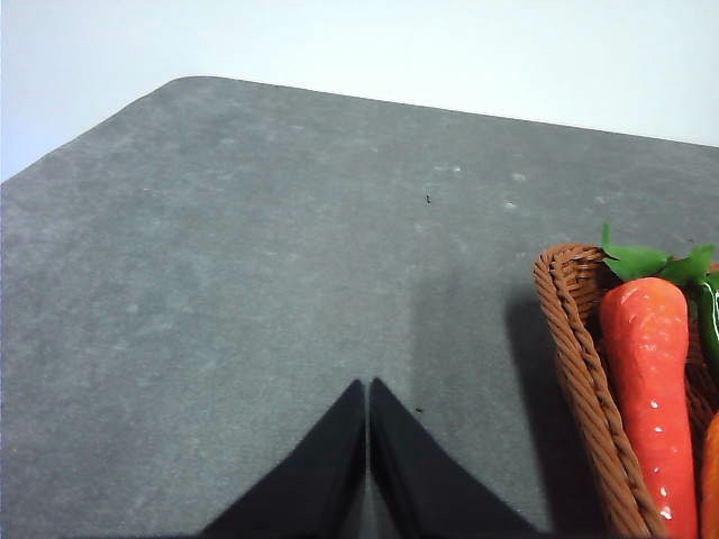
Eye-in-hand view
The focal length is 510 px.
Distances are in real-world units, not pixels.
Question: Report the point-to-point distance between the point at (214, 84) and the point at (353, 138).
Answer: The segment joining the point at (214, 84) and the point at (353, 138) has a length of 25.2cm.

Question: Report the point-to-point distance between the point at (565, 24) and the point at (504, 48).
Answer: The segment joining the point at (565, 24) and the point at (504, 48) has a length of 7.6cm.

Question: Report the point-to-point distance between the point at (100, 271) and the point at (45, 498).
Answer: The segment joining the point at (100, 271) and the point at (45, 498) has a length of 16.5cm.

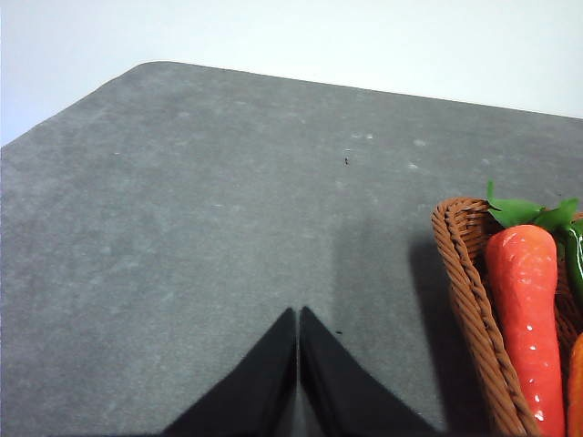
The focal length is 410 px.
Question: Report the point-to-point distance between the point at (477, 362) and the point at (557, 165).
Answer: The segment joining the point at (477, 362) and the point at (557, 165) has a length of 44.9cm.

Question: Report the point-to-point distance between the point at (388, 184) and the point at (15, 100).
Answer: The segment joining the point at (388, 184) and the point at (15, 100) has a length of 72.6cm.

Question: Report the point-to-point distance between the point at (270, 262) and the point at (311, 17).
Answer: The segment joining the point at (270, 262) and the point at (311, 17) has a length of 48.5cm.

